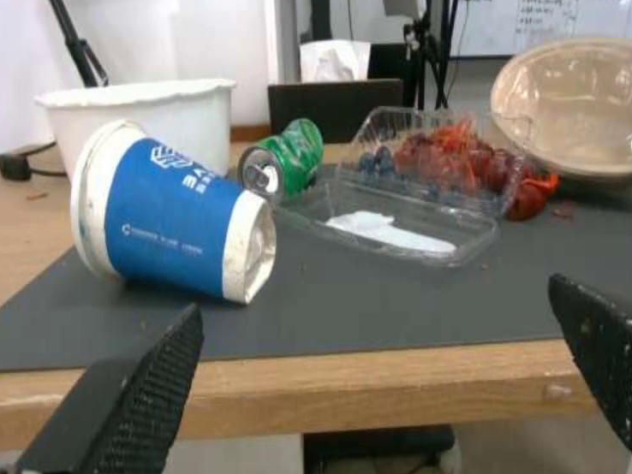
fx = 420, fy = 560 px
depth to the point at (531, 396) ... 21.1 centimeters
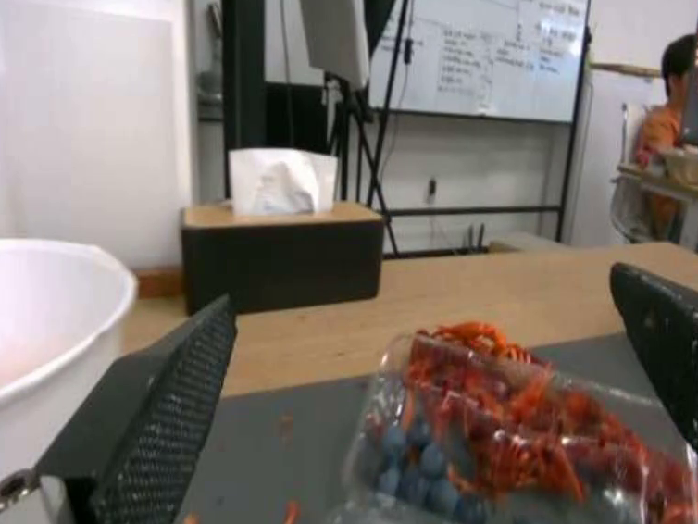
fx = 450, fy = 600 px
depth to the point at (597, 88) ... 283.0 centimeters
